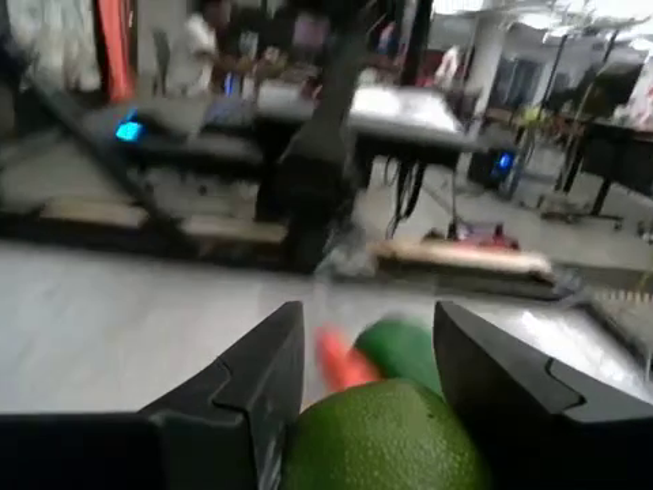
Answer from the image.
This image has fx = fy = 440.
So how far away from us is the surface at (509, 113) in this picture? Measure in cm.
About 481.5 cm.

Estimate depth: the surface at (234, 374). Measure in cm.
About 7.0 cm.

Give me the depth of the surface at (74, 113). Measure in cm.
About 42.5 cm.

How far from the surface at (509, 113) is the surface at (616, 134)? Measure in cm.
About 104.3 cm.

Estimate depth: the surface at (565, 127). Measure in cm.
About 455.3 cm.

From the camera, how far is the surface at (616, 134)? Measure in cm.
About 429.6 cm.

